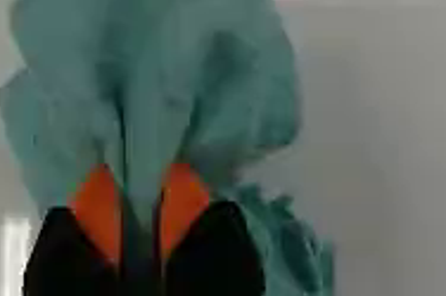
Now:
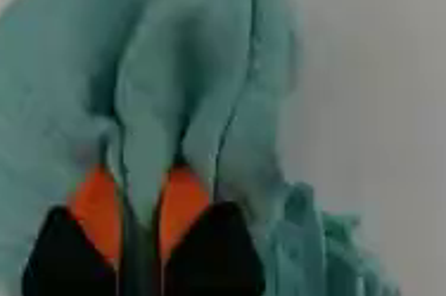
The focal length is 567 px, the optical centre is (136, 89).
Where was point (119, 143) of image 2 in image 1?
moved
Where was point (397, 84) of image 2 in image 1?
[371, 51]
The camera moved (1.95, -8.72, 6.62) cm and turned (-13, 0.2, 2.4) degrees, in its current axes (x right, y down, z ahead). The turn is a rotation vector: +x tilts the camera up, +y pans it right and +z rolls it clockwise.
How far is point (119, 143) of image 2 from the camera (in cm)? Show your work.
Match in image 1: it moved, so can't triangulate
Estimated depth ~ 15.6 cm
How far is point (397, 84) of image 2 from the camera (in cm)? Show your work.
Match in image 1: (371, 51)
Lens distortion: small
Without the rotation = (371, 51) rotated by (13, -0.2, -2.4) degrees = (374, -93)
Disparity in y = -93 - 84 = -177 px
Pixels from centre = -93 - 89 = -182 px
Depth = (focal length * move down - pixels from centre * move ahead) / disparity = (567 * (-8.72) - (-182) * 6.62) / (-177) = (-4944.24 - (-1204.84)) / (-177) = -3739.4 / (-177) = 21.1 cm
